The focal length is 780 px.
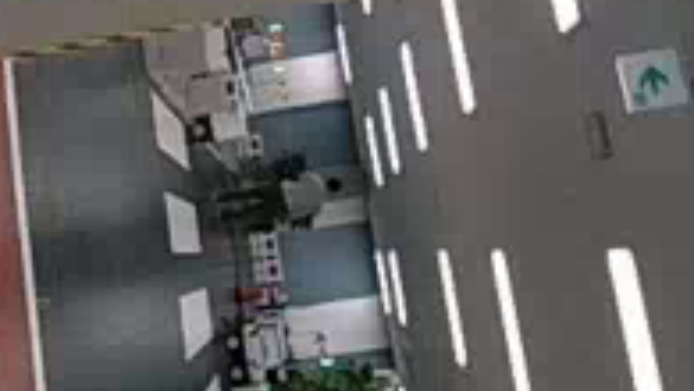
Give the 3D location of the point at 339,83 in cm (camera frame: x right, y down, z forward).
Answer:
(-12.1, -138.2, 958.1)

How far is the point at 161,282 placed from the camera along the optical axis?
19.658 ft

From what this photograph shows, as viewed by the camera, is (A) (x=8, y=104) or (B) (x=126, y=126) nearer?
(A) (x=8, y=104)

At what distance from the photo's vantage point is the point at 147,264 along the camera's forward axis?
555.3 centimetres

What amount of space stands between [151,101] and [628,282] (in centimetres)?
420.2

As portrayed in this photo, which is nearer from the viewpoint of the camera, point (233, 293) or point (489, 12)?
point (489, 12)

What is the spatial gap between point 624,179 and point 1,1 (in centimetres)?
303.7

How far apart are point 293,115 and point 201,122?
1.24 metres

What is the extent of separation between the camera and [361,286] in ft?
32.21

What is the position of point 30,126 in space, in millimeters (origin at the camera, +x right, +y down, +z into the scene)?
(-1437, -311, 3316)

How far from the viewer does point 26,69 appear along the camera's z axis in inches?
132.72

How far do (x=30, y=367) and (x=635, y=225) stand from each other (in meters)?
2.91

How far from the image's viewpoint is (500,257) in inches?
261.47

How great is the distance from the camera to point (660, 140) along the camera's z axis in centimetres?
363.3

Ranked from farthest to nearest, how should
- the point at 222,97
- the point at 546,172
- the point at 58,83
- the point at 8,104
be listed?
the point at 222,97, the point at 546,172, the point at 58,83, the point at 8,104

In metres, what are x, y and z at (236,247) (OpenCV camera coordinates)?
(-1.407, 0.645, 9.673)

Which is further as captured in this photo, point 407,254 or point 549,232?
point 407,254

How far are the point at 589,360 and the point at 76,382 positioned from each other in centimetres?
308.6

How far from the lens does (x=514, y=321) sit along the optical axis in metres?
6.48

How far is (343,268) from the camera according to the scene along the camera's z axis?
9.80m

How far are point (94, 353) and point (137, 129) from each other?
240.3 cm

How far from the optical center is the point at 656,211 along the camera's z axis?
3.82 metres

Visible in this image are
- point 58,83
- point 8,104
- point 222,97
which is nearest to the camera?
point 8,104
